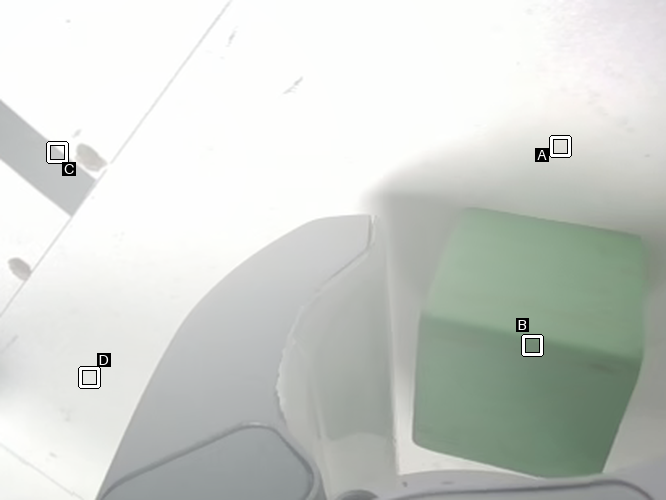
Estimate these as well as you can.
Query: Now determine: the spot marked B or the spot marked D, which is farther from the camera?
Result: The spot marked D
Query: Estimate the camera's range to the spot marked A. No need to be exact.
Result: 128 mm
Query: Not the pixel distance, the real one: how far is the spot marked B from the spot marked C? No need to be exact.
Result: 139 mm
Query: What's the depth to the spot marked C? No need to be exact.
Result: 180 mm
